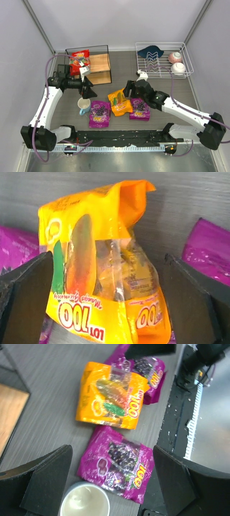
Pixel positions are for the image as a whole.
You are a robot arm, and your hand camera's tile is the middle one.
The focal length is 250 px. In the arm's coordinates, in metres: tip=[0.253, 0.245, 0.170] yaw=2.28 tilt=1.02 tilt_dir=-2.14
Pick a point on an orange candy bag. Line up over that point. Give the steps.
Orange candy bag: at (104, 276)
Where the gripper would land: (142, 258)
Gap right in the image ≈ -0.029 m
Gap up in the image ≈ -0.016 m
Image right, in the arm's axes = (cos(yaw), sin(yaw)) = (cos(2.28), sin(2.28)) = (-0.651, 0.759)
Image up, in the arm's axes = (-sin(yaw), cos(yaw)) = (-0.759, -0.651)
Move = gap right × image right + gap up × image up = -0.029 × (-0.651, 0.759) + (-0.016) × (-0.759, -0.651) = (0.031, -0.012) m
New position = tip + move = (0.253, 0.245) + (0.031, -0.012) = (0.284, 0.233) m
Length of the move = √(0.031² + (-0.012)²) = 0.033 m
Lined up already (within 0.02 m)? 0.033 ≥ 0.02, so no
